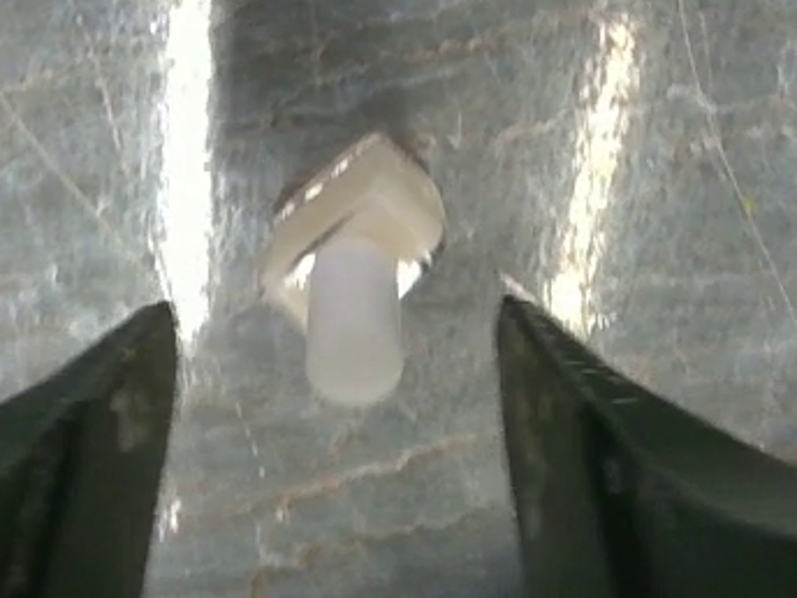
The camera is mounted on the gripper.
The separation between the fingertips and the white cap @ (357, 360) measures 0.4 inches.
